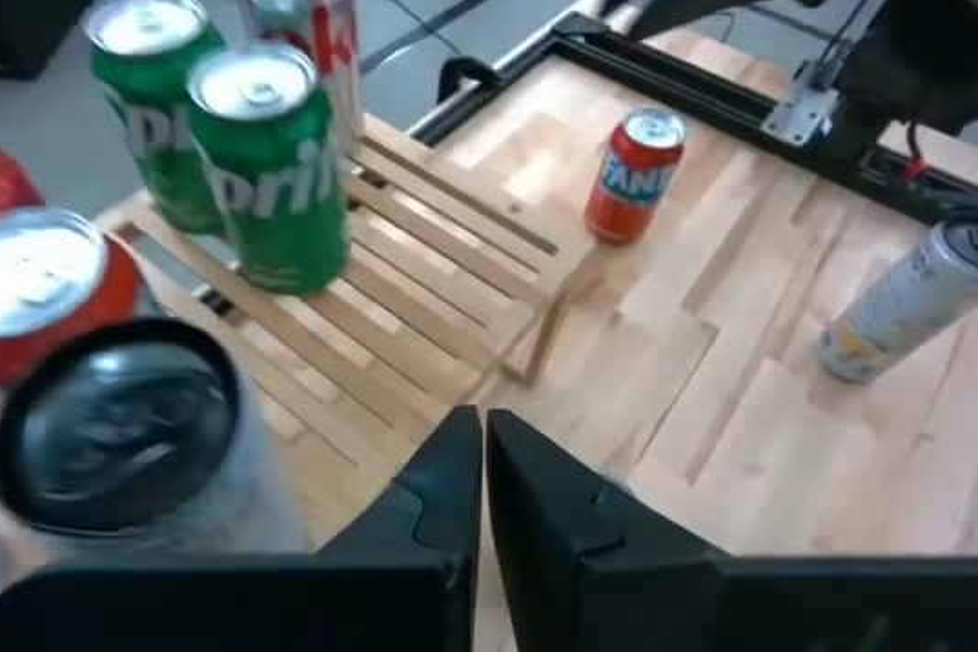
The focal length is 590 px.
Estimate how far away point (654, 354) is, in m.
0.527
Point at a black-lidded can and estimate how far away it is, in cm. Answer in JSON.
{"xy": [135, 467], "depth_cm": 12.3}
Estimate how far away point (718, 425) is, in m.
0.490
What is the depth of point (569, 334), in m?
0.535
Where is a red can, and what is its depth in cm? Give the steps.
Pixel: (645, 152)
Endpoints: (608, 241), (660, 109)
Apparent span = √((660 − 608)² + (241 − 109)²) = 142 px
Actual span ≈ 12.9 cm
Distance from the camera = focal length × actual span ÷ apparent span = 590 × 12.9 ÷ 142 = 53.6 cm
